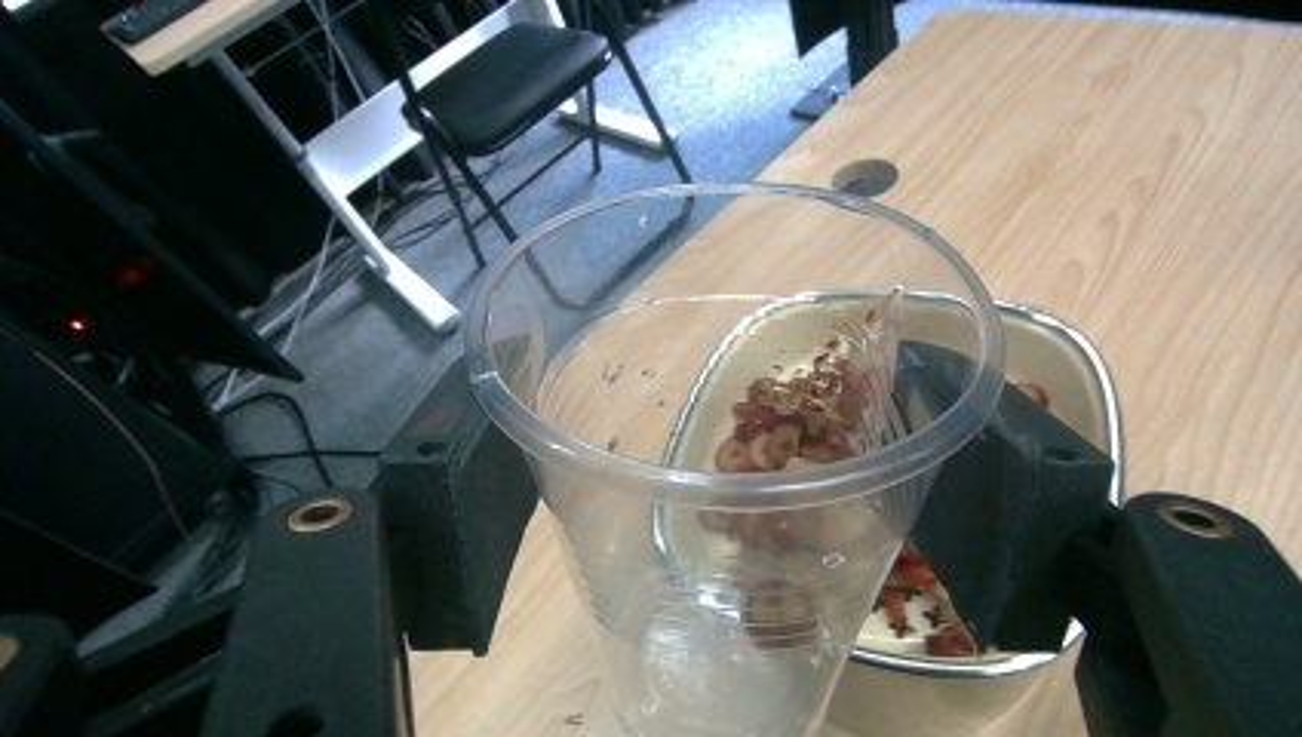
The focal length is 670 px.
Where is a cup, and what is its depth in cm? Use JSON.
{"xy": [692, 302], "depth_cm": 13.5}
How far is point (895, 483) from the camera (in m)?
0.069
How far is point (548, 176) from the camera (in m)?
1.851
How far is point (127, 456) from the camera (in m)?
1.178
